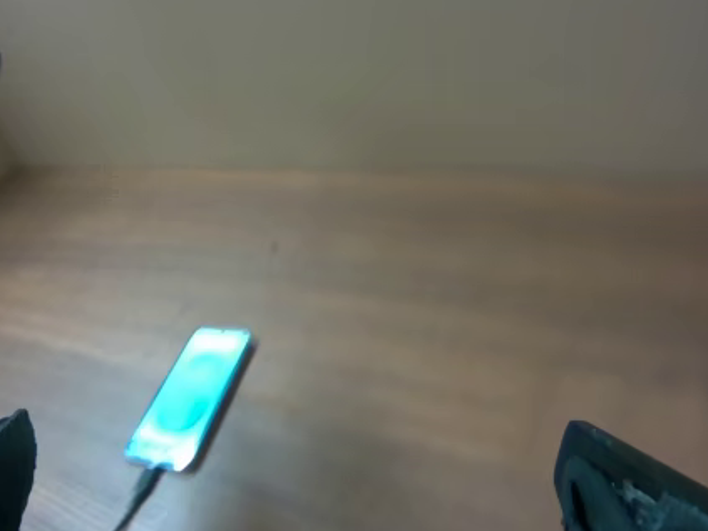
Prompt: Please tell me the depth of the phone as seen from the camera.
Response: ~466 millimeters.

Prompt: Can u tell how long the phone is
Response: ~152 millimeters.

